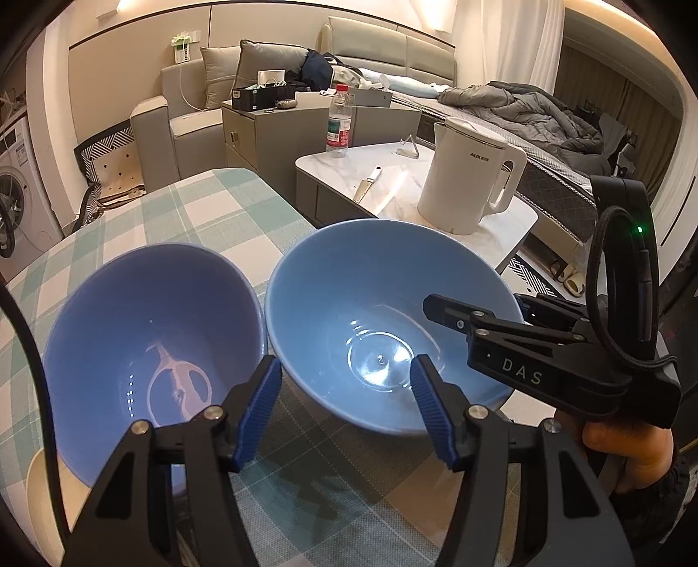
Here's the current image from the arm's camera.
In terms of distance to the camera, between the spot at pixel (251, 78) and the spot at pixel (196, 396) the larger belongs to the spot at pixel (251, 78).
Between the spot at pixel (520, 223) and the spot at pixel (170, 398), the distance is 0.840 m.
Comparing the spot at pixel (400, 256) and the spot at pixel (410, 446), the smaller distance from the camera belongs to the spot at pixel (410, 446).
